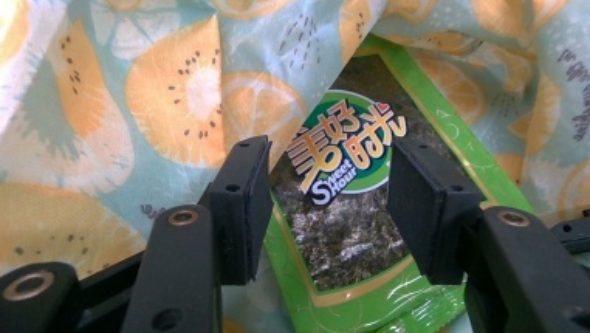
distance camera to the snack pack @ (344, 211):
0.129 m
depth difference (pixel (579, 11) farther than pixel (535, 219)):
0.054 m
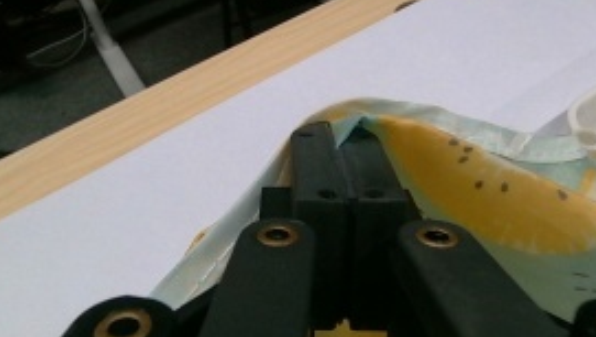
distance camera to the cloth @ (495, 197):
0.152 m
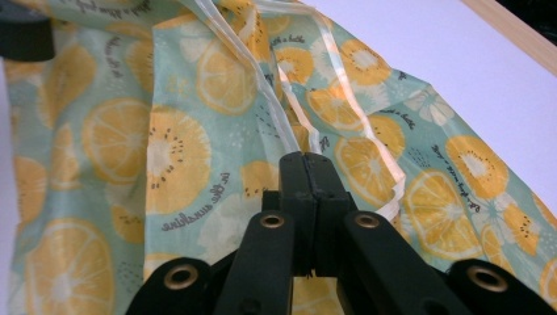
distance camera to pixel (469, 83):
0.283 m
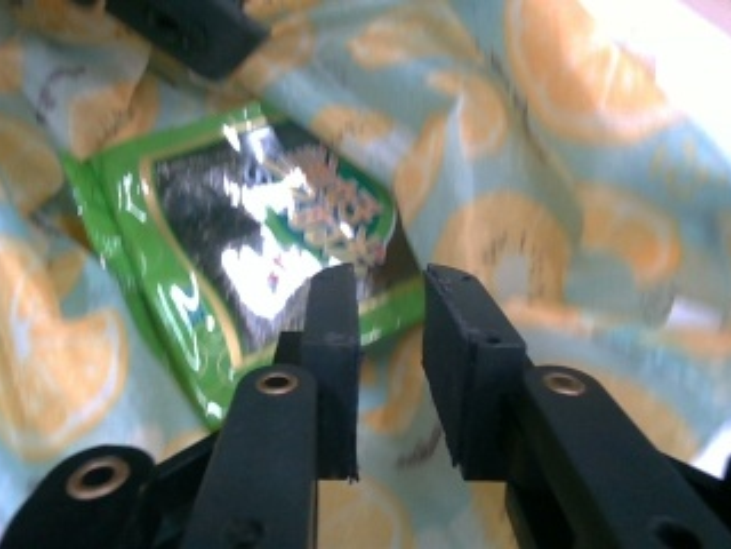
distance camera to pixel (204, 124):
0.184 m
